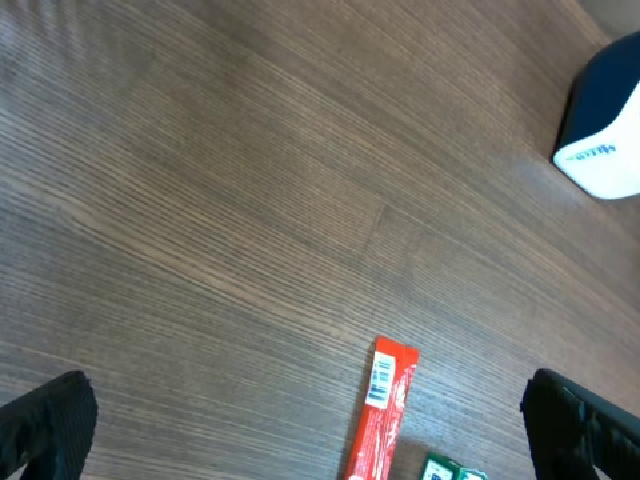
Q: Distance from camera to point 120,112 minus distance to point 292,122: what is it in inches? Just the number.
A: -1.8
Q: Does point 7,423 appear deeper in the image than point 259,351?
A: No
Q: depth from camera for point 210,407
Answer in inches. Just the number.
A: 9.0
